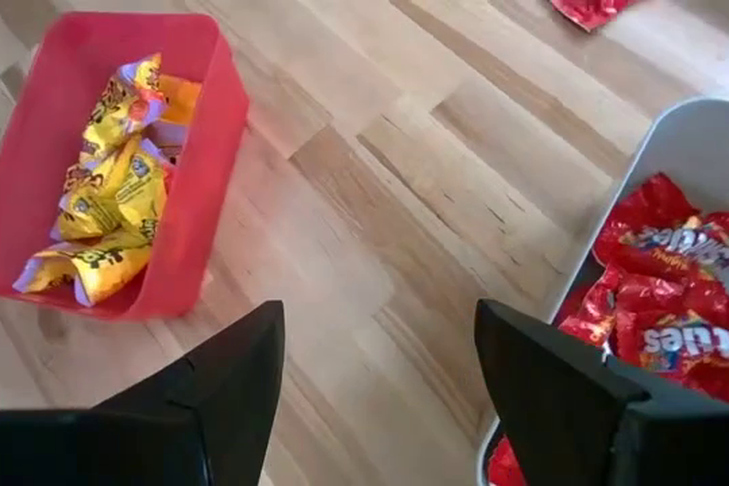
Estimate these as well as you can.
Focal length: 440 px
(1) Could you tell me how far to the left or right the grey tub seen at (701, 149) is from the fingers? No need to be exact.
Solution: right by 16 cm
(2) Please estimate how far the grey tub seen at (701, 149) lies ahead of the gripper tips along its pointing axis. No need to be exact.
Solution: approx. 11 cm
